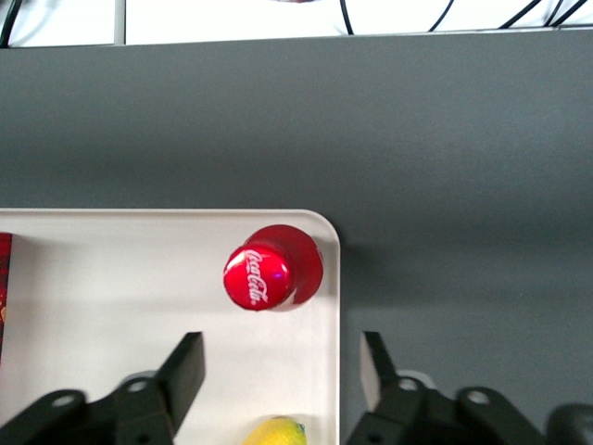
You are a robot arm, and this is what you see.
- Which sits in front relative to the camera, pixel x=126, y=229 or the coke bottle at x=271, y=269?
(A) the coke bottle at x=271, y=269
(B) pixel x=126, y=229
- A
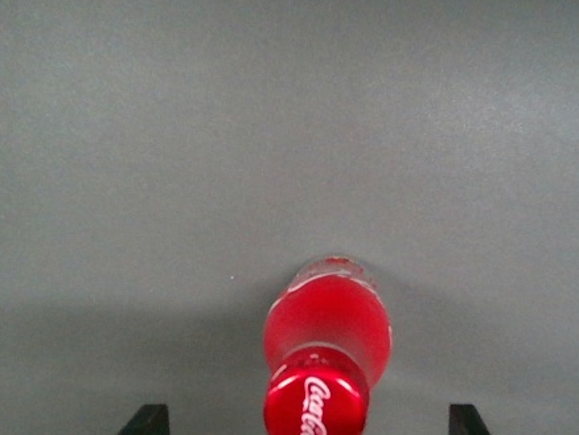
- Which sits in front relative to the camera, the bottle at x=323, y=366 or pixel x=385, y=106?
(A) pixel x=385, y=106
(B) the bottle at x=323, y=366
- B
